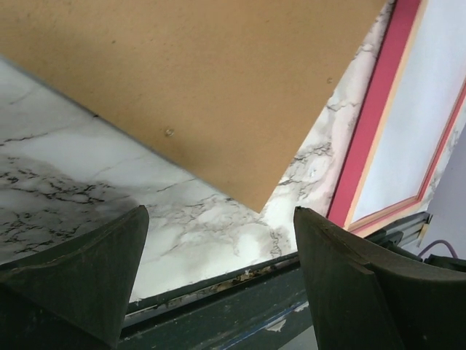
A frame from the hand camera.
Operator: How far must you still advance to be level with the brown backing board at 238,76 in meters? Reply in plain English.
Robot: Estimated 0.071 metres.
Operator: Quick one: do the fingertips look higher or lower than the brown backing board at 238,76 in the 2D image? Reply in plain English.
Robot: In the 2D image, the fingertips appear lower than the brown backing board at 238,76.
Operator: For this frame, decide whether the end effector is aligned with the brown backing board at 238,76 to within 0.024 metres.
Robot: Nope
